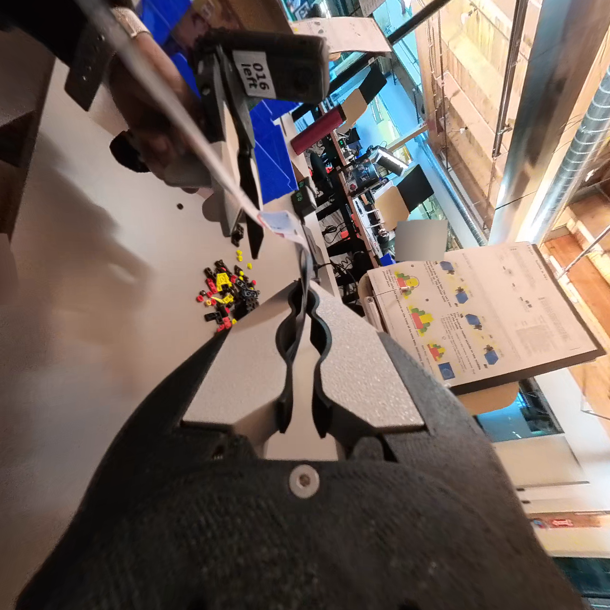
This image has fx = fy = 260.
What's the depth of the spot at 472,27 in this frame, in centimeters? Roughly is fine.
Estimated at 455 centimeters.
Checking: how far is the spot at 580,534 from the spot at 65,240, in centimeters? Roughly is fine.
About 709 centimeters apart.
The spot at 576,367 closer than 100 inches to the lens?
No.
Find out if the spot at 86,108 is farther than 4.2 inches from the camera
Yes.
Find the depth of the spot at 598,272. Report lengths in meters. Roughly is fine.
I'd say 4.10 meters.
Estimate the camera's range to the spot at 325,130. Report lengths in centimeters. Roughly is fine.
95 centimeters from the camera.
